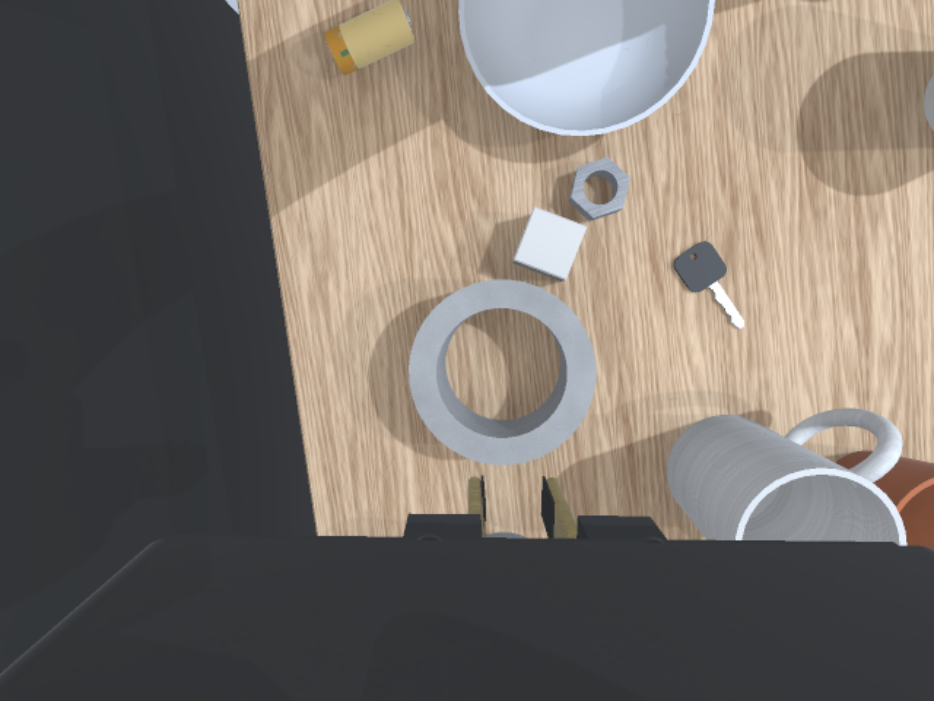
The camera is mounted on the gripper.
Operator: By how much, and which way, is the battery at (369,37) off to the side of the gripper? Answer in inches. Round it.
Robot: I'd say 3 in to the left.
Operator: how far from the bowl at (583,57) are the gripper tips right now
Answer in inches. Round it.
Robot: Around 12 in, I'd say.
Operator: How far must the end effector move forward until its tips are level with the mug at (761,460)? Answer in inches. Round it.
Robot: 5 in in the pointing direction.
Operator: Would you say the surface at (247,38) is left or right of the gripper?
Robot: Confirmed: left.
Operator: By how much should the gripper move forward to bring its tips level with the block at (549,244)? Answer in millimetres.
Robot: Around 207 mm to go.
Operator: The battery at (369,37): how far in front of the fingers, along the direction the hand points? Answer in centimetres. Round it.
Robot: 23 cm from the fingertips.
